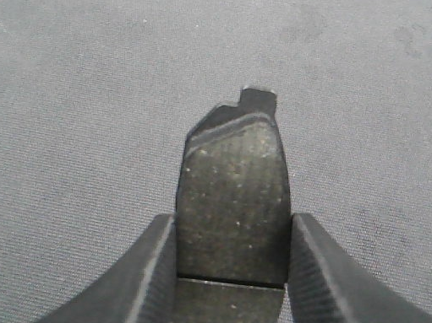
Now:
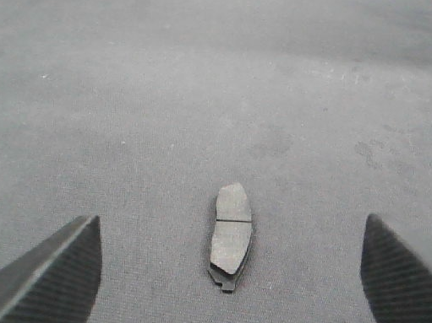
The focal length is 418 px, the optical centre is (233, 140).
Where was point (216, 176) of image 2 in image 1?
[242, 61]
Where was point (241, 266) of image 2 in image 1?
hidden
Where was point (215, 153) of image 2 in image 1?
[242, 35]
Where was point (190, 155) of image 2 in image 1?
[216, 37]
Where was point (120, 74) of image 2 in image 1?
out of view
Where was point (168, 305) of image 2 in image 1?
hidden
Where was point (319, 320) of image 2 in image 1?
[340, 206]
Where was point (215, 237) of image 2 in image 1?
hidden
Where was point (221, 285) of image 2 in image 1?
hidden
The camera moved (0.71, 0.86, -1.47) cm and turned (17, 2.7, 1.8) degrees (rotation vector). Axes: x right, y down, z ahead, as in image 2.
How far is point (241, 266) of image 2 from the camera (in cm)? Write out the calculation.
Same point in image 1: hidden, so can't triangulate
Depth by eye ≈ 36.2 cm
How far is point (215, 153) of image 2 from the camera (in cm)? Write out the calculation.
Same point in image 1: (242, 35)
Lens distortion: small
Without the rotation = (242, 35) rotated by (-17, -2.7, -1.8) degrees = (221, 161)
Disparity in y = 161 − 153 = 8 px, too small to triangulate
Depth by eye ≈ 47.1 cm
